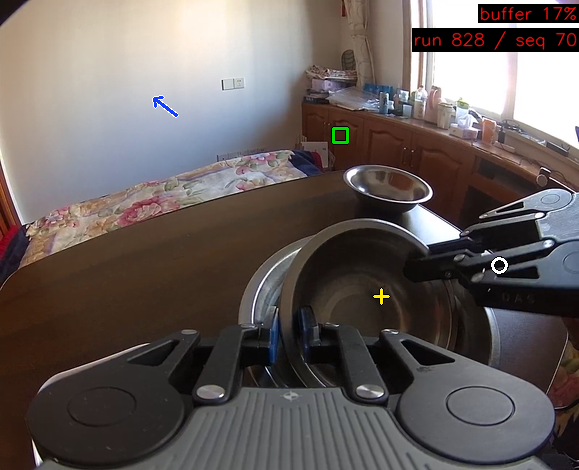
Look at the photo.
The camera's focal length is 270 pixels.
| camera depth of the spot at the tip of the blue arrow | 1.499 m |
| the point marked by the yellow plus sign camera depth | 0.185 m |
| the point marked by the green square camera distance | 1.778 m |
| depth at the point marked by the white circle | 0.119 m |
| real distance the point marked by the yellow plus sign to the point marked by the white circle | 0.088 m |
